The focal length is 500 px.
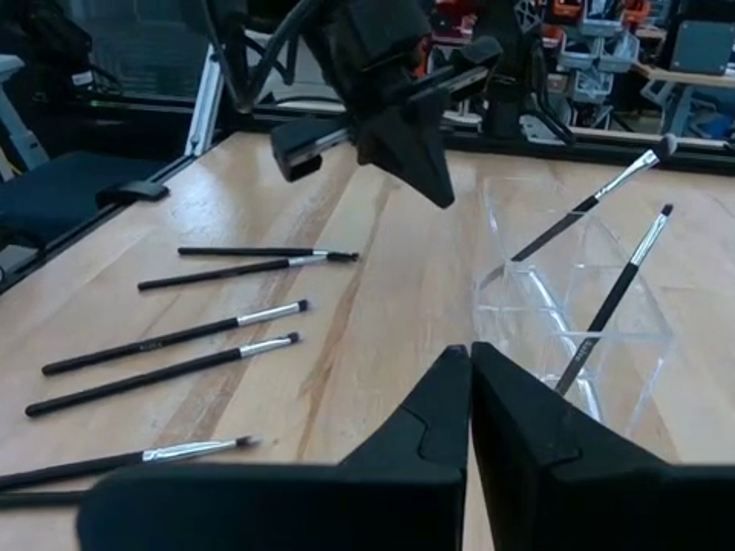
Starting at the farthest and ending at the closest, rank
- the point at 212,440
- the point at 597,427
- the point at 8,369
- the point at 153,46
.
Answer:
1. the point at 153,46
2. the point at 8,369
3. the point at 212,440
4. the point at 597,427

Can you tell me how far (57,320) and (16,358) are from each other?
36mm

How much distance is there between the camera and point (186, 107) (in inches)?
27.40

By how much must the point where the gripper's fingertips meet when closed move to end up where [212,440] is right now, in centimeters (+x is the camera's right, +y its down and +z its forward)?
(-9.6, 6.1, 14.3)

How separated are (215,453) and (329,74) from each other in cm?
25.8

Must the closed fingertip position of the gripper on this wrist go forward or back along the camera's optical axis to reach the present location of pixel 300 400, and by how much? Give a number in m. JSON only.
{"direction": "forward", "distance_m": 0.163}

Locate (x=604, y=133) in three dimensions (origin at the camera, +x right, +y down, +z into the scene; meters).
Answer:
(0.333, -0.199, 0.678)

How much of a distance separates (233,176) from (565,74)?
1.756 metres

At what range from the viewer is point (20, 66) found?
120.6cm

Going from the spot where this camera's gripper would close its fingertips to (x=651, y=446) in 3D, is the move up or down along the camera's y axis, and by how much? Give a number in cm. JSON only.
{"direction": "down", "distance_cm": 6.8}

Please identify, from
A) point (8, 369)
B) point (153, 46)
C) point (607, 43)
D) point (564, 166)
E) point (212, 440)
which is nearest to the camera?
point (212, 440)

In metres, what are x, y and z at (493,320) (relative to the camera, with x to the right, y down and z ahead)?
(0.085, 0.030, 0.331)

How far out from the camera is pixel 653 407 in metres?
0.265

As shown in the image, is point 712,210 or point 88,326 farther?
point 712,210

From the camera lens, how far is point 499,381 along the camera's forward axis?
0.083 m

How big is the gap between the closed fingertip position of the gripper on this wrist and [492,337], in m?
0.219

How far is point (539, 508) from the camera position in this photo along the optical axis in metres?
0.060

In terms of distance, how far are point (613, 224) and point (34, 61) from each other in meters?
0.737

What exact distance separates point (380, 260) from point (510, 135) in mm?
341

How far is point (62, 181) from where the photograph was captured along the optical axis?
118.7cm

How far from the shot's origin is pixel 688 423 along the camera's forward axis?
255mm

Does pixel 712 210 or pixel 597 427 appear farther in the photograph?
pixel 712 210

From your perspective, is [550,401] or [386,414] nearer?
[550,401]

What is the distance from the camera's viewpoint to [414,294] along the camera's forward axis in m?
0.356

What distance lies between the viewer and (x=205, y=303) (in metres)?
0.344

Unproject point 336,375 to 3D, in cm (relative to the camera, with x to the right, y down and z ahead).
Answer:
(-1.7, 5.7, 28.6)

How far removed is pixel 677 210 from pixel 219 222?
457 millimetres
